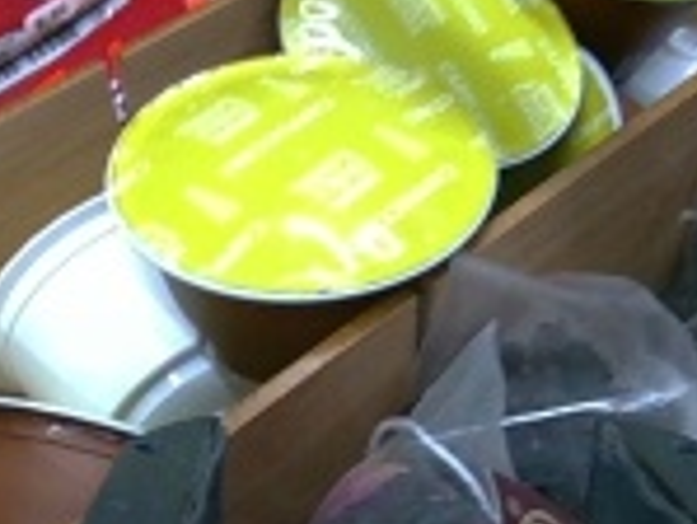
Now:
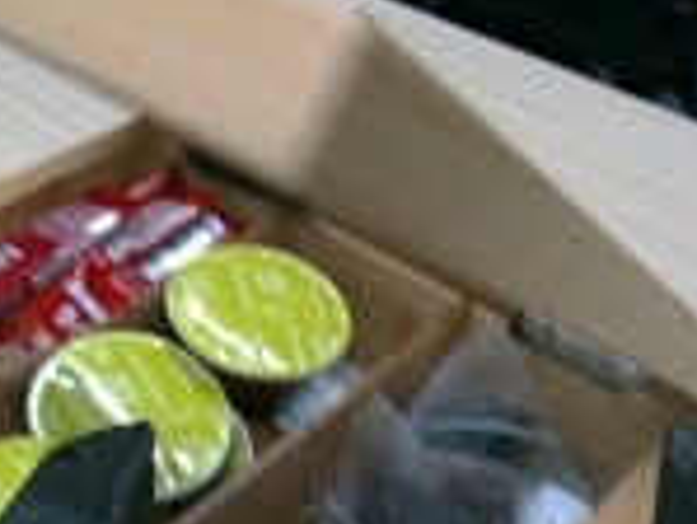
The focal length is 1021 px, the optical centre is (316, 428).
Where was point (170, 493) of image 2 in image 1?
[507, 159]
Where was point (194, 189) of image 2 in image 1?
out of view
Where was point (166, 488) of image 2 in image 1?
[499, 155]
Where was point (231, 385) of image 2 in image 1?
[580, 11]
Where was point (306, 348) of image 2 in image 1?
out of view
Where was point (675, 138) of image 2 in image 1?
out of view
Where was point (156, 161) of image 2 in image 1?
out of view
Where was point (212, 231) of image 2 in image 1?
out of view
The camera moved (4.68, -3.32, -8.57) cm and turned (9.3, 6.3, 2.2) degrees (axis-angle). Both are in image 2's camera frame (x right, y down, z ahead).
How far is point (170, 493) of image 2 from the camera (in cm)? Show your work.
In image 1: (507, 159)
Lens distortion: small
With the camera's turn undone = (507, 159) rotated by (-9.3, -6.3, -2.2) degrees = (382, 328)
Shift in x = 382 - 170 = 212 px
Pixels from centre = 382 - 316 = 66 px
Depth = (focal length · move right - pixels from centre · move ahead) / shift = (1021 · 4.68 - 66 · (-8.57)) / 212 = (4778.28 - (-565.62)) / 212 = 5343.9 / 212 = 25.2 cm
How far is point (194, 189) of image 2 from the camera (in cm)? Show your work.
In image 1: out of view, so can't triangulate
Estimated depth ≈ 34.3 cm
